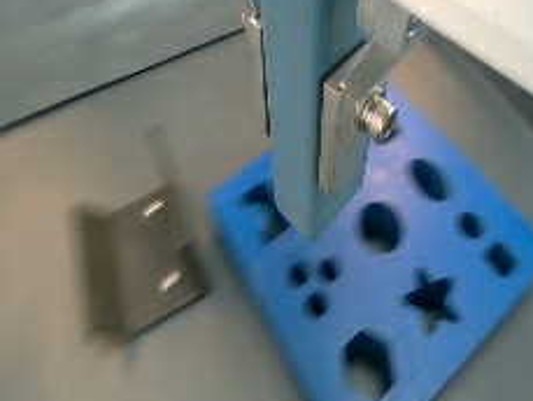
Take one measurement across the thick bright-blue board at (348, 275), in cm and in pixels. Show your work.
Real size ≈ 23.1 cm
Opposite edges: (278, 344), (468, 161)
Size in pixels = √((468 - 278)² + (344 - 161)²) = 264 px
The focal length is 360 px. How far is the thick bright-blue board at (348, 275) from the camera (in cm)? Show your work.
Distance = focal length × real size / size in pixels = 360 × 23.1 / 264 = 31.5 cm
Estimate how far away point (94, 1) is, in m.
0.533
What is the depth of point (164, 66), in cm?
52.9
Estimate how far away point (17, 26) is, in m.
0.523
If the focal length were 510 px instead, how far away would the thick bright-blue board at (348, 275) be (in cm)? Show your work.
Distance = focal length × real size / size in pixels = 510 × 23.1 / 264 = 44.6 cm
